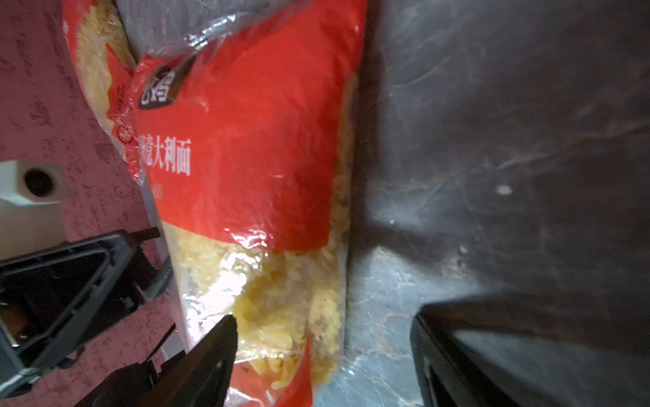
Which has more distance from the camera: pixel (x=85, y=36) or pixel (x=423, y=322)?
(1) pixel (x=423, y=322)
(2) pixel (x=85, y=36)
2
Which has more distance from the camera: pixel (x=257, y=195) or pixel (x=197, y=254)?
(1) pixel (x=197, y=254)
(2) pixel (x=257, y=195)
1
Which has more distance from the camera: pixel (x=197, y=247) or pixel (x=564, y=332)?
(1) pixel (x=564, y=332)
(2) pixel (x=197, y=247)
2
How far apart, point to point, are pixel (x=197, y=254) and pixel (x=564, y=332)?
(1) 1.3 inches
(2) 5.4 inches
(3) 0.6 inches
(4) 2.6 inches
2
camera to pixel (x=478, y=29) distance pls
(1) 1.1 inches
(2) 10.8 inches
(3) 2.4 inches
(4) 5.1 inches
3
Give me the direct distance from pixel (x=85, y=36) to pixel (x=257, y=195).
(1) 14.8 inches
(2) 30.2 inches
1
